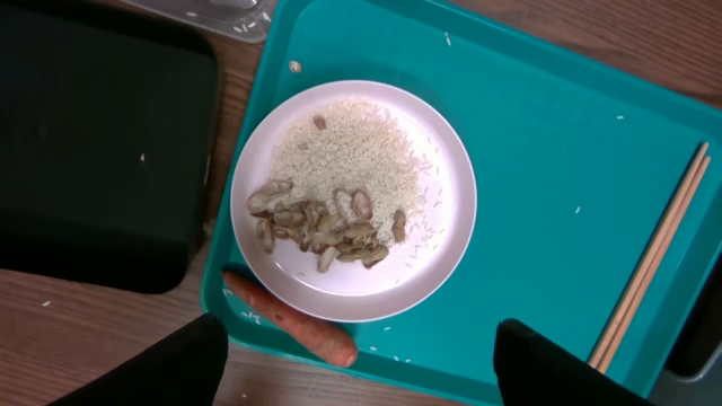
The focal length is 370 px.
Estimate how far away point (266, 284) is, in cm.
28.7
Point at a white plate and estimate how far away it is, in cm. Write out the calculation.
Pixel: (352, 293)
Opposite edges: (231, 201), (475, 201)
Size in the image = 475 - 231 = 244 px
Physical size: about 18.7 cm
Distance = focal length * physical size / size in the image = 370 * 18.7 / 244 = 28.4 cm
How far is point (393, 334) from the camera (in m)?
0.32
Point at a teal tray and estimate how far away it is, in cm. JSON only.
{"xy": [580, 135], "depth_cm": 30.2}
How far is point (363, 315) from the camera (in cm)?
30.1
